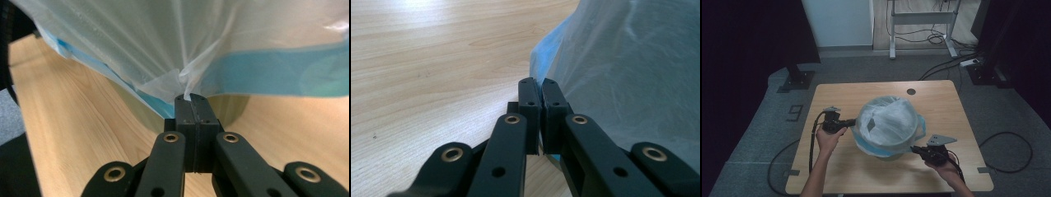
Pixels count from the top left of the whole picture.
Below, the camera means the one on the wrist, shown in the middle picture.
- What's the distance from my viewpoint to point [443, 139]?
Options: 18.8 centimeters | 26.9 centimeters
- 18.8 centimeters
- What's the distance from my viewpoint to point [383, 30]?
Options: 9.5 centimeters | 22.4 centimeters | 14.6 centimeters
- 22.4 centimeters
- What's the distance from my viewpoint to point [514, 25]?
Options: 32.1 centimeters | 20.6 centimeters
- 32.1 centimeters
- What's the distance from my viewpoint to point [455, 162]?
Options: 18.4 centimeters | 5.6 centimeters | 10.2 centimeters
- 5.6 centimeters
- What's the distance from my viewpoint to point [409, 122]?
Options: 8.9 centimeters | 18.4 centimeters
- 18.4 centimeters
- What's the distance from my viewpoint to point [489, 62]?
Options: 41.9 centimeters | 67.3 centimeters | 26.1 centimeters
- 26.1 centimeters
